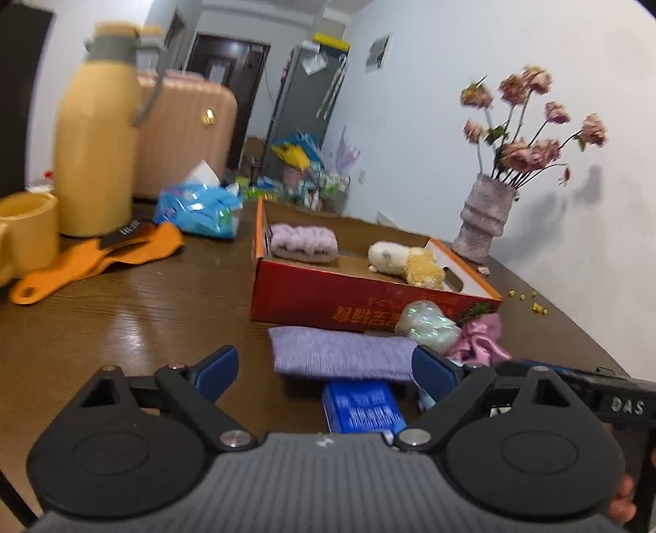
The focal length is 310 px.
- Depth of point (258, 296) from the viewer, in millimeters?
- around 293 millimeters
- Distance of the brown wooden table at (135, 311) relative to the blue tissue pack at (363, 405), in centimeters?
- around 22.8 centimeters
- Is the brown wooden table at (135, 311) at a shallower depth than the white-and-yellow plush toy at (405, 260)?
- yes
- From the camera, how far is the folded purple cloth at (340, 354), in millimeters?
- around 235 millimeters
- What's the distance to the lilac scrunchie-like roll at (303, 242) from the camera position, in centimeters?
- around 44.1 centimeters
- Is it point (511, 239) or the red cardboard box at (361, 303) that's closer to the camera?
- the red cardboard box at (361, 303)
